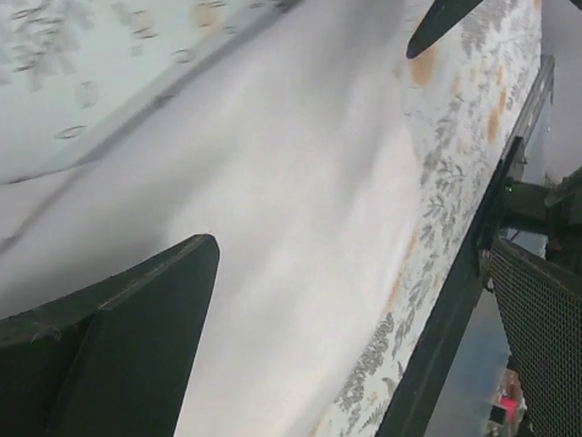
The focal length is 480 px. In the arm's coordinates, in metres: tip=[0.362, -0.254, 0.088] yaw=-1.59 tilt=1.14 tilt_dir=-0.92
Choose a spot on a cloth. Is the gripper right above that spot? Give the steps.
Cloth: pixel (281, 154)
Spot straight below the gripper: (197, 211)
Offset right in the image ≈ 0.046 m
Offset up in the image ≈ 0.015 m
Image right, in the arm's axes = (cos(yaw), sin(yaw)) = (cos(-1.59), sin(-1.59)) = (-0.019, -1.000)
Image up, in the arm's axes = (-sin(yaw), cos(yaw)) = (1.000, -0.019)
Move = offset right × image right + offset up × image up = 0.046 × (-0.019, -1.000) + 0.015 × (1.000, -0.019) = (0.014, -0.046) m
New position = tip + move = (0.362, -0.254) + (0.014, -0.046) = (0.376, -0.300) m
Length of the move = √(0.014² + (-0.046)²) = 0.048 m
Lined up (within 0.02 m)? 0.048 ≥ 0.02, so no
